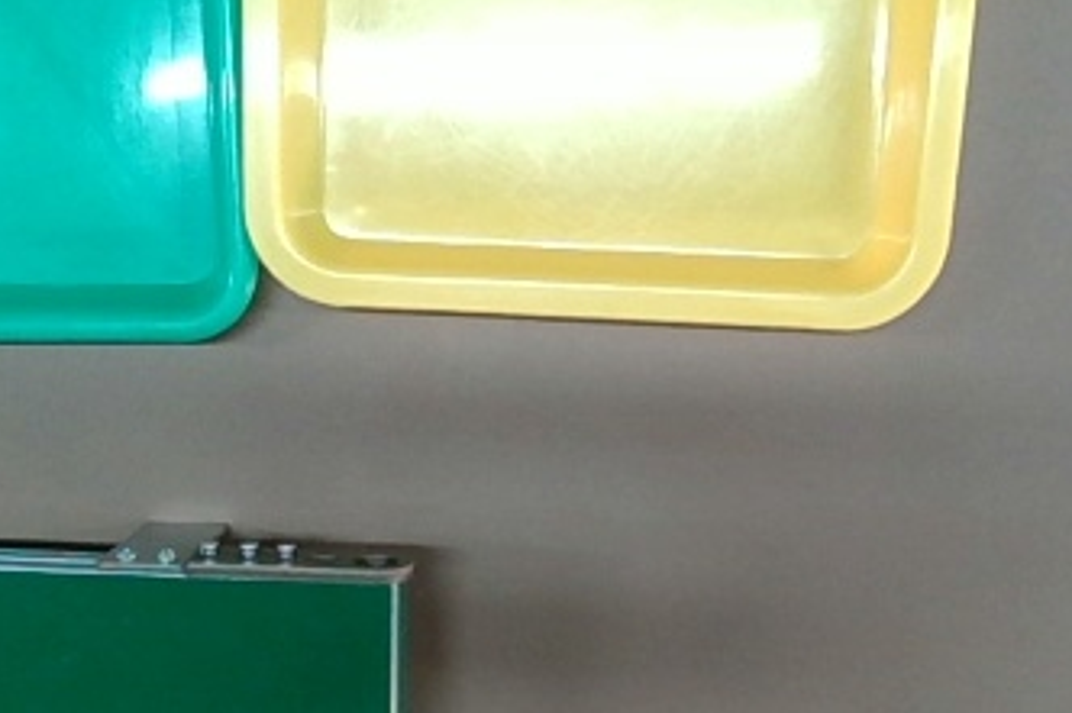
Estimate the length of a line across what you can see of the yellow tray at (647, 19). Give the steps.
True size ≈ 26.3 cm
Edges: (247, 19), (970, 19)
Size in pixels = 970 - 247 = 723 px
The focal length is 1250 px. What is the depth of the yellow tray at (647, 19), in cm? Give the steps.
Depth = focal length * true size / size in pixels = 1250 * 26.3 / 723 = 45.5 cm
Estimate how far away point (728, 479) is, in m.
0.516
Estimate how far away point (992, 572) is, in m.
0.522
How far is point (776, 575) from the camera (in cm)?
52.4
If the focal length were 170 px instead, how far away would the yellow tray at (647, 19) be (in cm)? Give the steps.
Depth = focal length * true size / size in pixels = 170 * 26.3 / 723 = 6.2 cm
